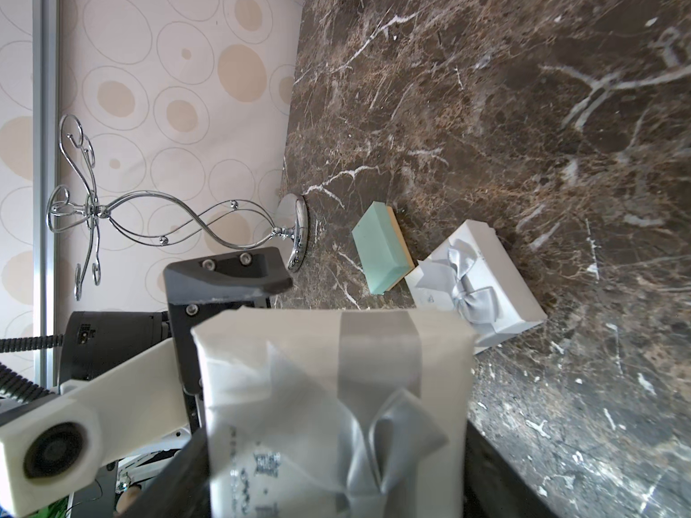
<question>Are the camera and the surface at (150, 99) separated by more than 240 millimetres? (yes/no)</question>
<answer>yes</answer>
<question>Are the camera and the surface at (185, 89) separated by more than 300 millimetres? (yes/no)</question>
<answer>yes</answer>
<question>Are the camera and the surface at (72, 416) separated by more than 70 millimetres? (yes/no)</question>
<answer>yes</answer>
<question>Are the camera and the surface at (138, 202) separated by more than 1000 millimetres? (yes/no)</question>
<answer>no</answer>
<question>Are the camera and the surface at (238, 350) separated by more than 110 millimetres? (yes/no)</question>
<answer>no</answer>
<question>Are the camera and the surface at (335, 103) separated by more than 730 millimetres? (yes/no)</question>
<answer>no</answer>
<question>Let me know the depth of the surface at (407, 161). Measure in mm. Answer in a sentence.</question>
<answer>The surface at (407, 161) sits 327 millimetres from the camera.</answer>
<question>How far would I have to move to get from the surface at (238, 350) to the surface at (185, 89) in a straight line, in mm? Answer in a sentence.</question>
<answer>The surface at (238, 350) and the surface at (185, 89) are 703 millimetres apart.</answer>
